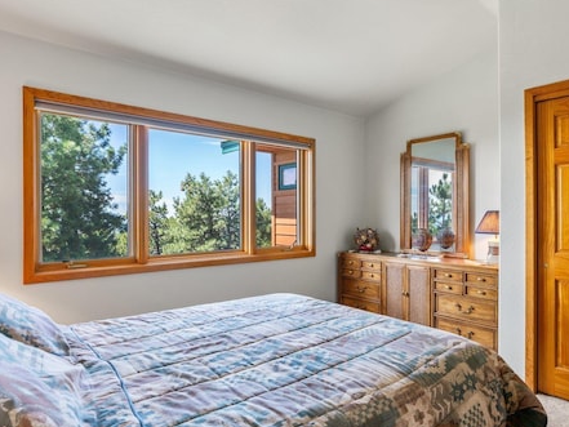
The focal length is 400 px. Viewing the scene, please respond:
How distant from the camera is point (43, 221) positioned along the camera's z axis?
3.01 m

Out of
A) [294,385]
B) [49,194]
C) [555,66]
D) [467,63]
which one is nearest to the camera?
[294,385]

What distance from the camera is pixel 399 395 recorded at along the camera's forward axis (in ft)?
4.15

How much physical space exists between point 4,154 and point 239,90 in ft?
6.12

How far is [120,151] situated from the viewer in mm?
3307

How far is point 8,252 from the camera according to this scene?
2778 millimetres

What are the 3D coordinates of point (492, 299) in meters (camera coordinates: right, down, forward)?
(1.68, 0.70, 3.08)

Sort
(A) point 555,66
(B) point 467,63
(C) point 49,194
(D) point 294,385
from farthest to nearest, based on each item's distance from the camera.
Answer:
1. (B) point 467,63
2. (C) point 49,194
3. (A) point 555,66
4. (D) point 294,385

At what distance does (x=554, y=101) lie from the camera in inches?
96.6

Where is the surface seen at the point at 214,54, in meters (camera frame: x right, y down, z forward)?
(-0.54, -1.26, 3.22)

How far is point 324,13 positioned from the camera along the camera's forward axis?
114 inches

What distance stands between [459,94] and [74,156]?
11.2 feet

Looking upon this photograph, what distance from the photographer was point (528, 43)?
256cm

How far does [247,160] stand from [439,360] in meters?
2.89

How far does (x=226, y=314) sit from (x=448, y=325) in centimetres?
217

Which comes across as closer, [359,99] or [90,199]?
[90,199]

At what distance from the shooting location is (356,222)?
4732mm

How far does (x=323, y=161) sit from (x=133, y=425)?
142 inches

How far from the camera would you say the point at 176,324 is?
204 cm

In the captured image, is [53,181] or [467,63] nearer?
[53,181]

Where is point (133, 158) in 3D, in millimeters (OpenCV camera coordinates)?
(-1182, -445, 3338)

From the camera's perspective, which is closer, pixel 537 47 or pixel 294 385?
pixel 294 385

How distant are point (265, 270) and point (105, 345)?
2.31 meters
